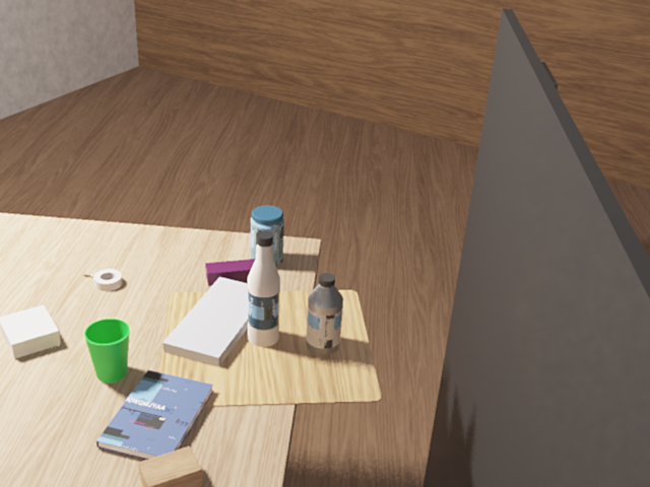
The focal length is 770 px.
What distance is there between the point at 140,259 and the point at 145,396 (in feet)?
1.564

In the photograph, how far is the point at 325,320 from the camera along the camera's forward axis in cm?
142.8

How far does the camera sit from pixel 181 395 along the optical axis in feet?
4.373

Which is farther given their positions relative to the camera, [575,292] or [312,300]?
[312,300]

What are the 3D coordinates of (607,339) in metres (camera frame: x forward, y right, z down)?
(0.767, 0.280, 0.095)

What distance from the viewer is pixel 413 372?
109.88 inches

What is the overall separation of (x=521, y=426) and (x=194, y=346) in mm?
624

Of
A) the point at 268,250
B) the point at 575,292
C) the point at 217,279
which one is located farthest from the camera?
the point at 217,279

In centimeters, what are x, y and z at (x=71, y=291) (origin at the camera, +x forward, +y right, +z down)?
(161.0, -52.7, 10.0)

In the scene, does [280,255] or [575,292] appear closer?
[575,292]

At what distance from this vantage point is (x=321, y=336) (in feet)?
4.750

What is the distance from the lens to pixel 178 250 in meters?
1.774

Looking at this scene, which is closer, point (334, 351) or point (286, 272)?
point (334, 351)

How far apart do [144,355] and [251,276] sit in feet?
0.826

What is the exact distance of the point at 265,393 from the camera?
1.370m

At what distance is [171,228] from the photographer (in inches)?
73.05

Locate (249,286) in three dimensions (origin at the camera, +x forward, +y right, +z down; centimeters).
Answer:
(143.0, -14.0, 8.0)

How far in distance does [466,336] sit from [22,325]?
0.900 meters

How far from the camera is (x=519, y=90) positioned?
1.313m

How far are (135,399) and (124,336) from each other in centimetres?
12.5

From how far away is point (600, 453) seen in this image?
761 mm

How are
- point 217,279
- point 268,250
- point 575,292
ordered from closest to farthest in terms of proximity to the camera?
point 575,292 < point 268,250 < point 217,279

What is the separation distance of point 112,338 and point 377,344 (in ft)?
5.401
